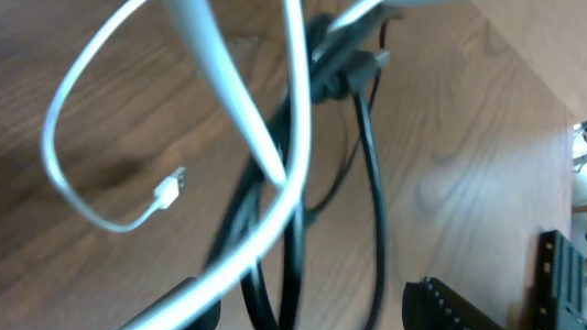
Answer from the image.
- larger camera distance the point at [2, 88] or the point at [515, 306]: point at [515, 306]
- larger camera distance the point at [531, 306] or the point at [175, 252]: point at [531, 306]
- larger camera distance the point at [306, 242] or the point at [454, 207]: point at [454, 207]
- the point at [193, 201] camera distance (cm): 26.0
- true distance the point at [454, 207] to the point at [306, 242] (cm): 20.3
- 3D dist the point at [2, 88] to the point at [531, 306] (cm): 53.2
